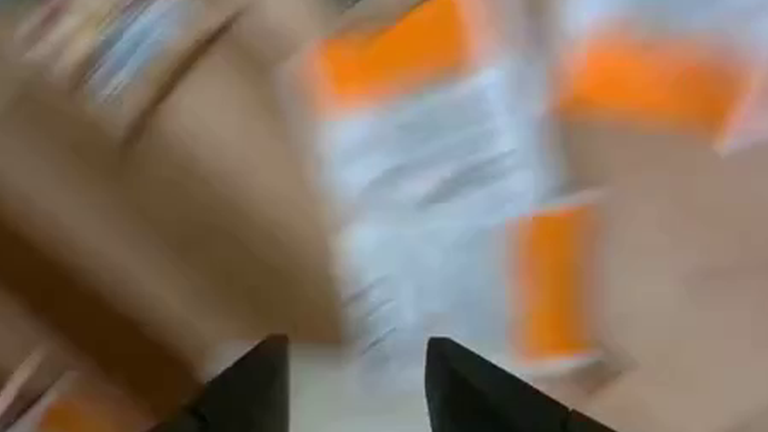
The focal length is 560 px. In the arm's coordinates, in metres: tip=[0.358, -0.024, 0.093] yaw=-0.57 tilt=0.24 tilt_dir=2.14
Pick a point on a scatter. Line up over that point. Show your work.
Scatter: pixel (453, 145)
Where the gripper would land: (403, 263)
Gap right in the image ≈ 0.015 m
Gap up in the image ≈ 0.040 m
Image right, in the arm's axes = (cos(yaw), sin(yaw)) = (cos(-0.57), sin(-0.57)) = (0.842, -0.540)
Image up, in the arm's axes = (-sin(yaw), cos(yaw)) = (0.540, 0.842)
Move = gap right * image right + gap up * image up = 0.015 * (0.842, -0.540) + 0.040 * (0.540, 0.842) = (0.034, 0.026) m
Target = tip + move = (0.358, -0.024) + (0.034, 0.026) = (0.392, 0.002) m
Length of the move = sqrt(0.034^2 + 0.026^2) = 0.043 m
Lined up to begin with (within 0.02 m)? 0.043 >= 0.02, so no
